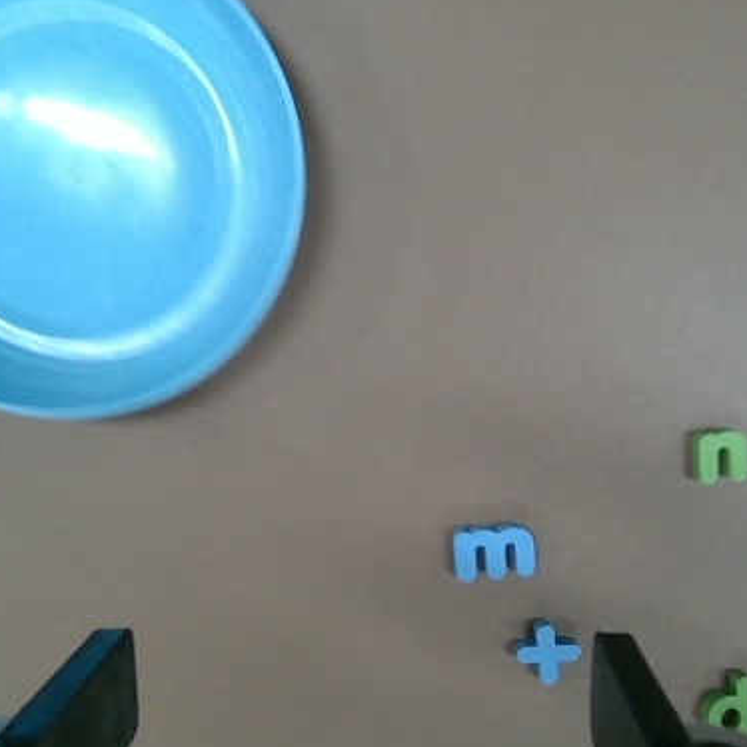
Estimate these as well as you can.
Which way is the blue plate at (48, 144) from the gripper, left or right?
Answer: Left
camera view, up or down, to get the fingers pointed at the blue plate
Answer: Up
